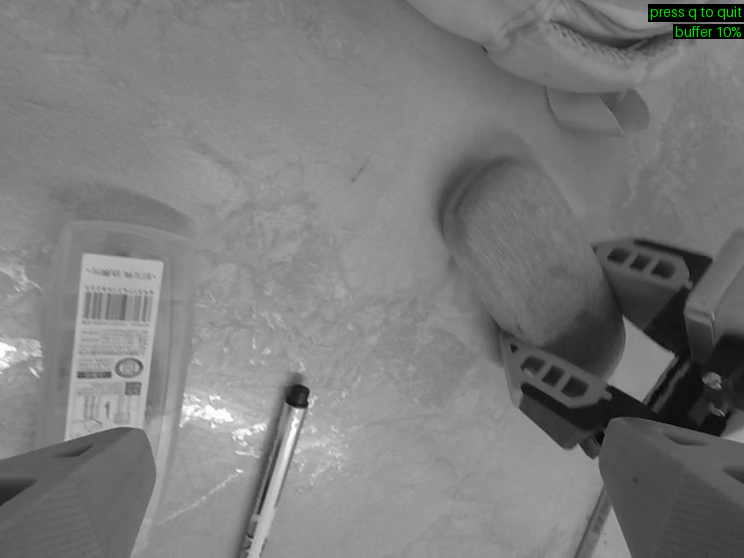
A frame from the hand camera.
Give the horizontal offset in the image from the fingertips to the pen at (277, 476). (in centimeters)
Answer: Left: 4.5 cm
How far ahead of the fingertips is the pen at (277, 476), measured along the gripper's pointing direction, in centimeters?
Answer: About 7.9 cm
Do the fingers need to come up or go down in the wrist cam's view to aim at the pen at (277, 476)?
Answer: Down
